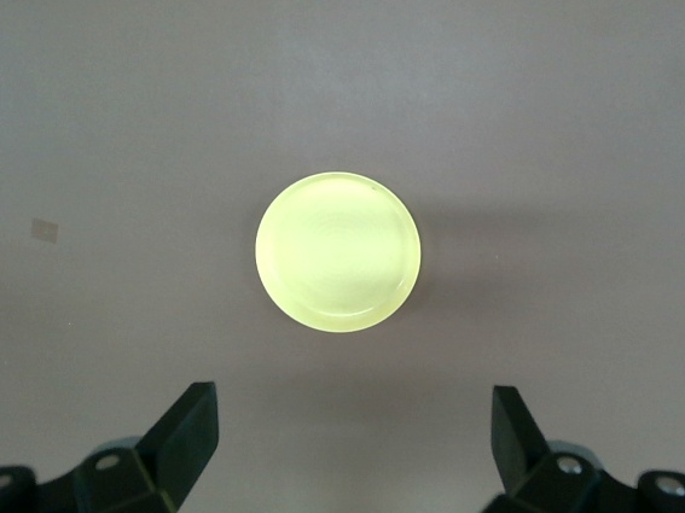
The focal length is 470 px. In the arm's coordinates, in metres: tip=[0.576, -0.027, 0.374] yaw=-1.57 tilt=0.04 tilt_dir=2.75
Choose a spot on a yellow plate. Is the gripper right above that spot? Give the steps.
Yellow plate: pixel (336, 242)
Where the gripper would land: (382, 227)
Error right in the image ~ -0.053 m
Error up in the image ~ -0.017 m
Image right, in the arm's axes = (cos(yaw), sin(yaw)) = (cos(-1.57), sin(-1.57)) = (0.001, -1.000)
Image up, in the arm's axes = (-sin(yaw), cos(yaw)) = (1.000, 0.001)
Move = error right * image right + error up * image up = -0.053 * (0.001, -1.000) + (-0.017) * (1.000, 0.001) = (-0.017, 0.053) m
New position = tip + move = (0.576, -0.027) + (-0.017, 0.053) = (0.559, 0.026) m
Distance to move = sqrt((-0.017)**2 + 0.053**2) = 0.056 m
Lined up (within 0.02 m)? 0.056 >= 0.02, so no
